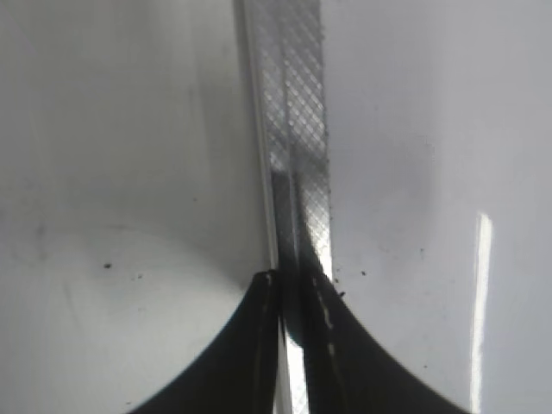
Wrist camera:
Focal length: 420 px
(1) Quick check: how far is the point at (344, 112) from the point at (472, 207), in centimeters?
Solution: Roughly 5 cm.
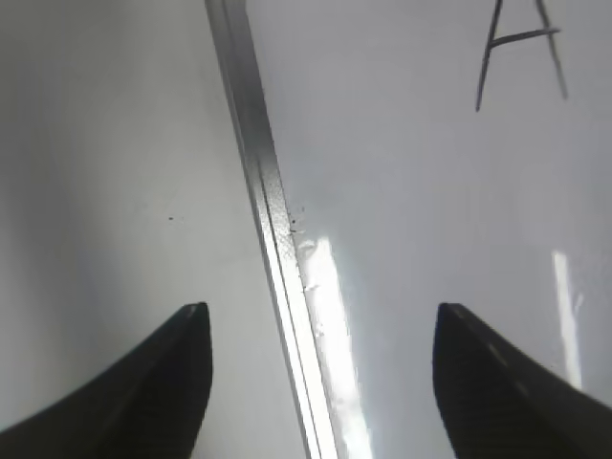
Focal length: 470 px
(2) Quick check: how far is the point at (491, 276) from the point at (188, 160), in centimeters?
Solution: Roughly 21 cm.
